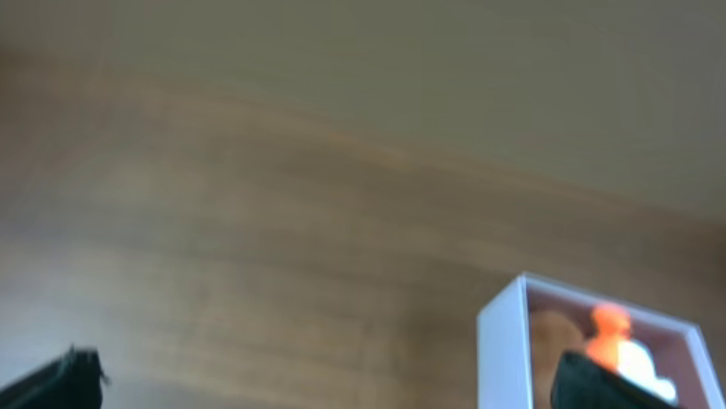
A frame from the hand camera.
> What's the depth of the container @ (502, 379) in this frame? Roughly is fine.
Depth: 42 cm.
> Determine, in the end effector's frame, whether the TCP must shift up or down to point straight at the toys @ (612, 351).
For pointing at the toys @ (612, 351), the required vertical shift in the gripper's frame is down.
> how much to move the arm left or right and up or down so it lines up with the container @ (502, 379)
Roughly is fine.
I'd say 16 cm to the right and 25 cm down.
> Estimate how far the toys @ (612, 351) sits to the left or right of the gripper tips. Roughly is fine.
My estimate is 26 cm to the right.
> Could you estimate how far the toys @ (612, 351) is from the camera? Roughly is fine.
I'd say 43 cm.
